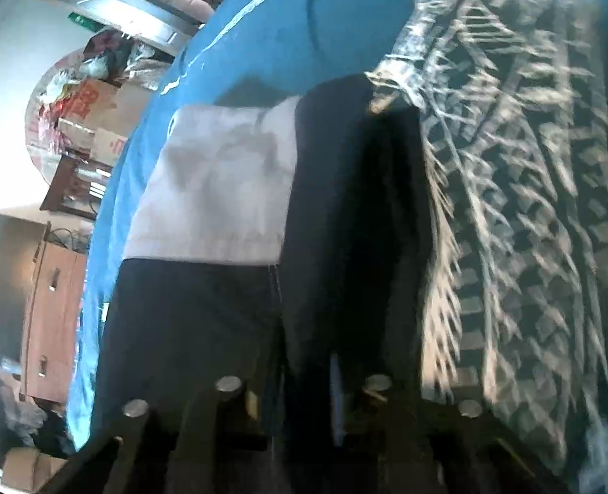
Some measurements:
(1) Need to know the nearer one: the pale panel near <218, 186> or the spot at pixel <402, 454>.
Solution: the spot at pixel <402, 454>
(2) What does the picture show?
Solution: A gripper's view of a dark and pale piece of folded clothing on a blue surface, with a patterned textile to the right and a cluttered room behind.
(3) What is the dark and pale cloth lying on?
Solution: A blue cover
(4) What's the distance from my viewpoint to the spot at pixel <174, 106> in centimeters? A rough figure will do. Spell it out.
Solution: fifty-one centimetres
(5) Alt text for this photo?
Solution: A dark folded garment with a pale panel lies on a blue cover beside a patterned fabric.
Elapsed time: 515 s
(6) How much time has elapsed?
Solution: 515 seconds
